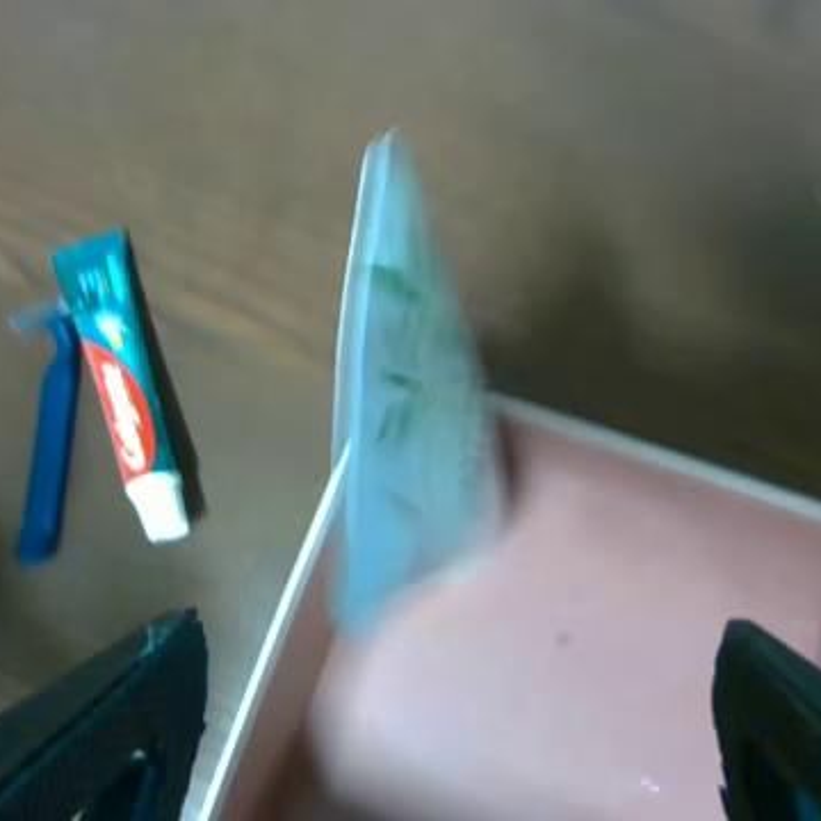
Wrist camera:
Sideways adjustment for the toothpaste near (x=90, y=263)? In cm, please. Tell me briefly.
Estimate: 16.5 centimeters left.
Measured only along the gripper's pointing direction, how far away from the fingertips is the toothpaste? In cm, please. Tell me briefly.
25.7 centimeters ahead.
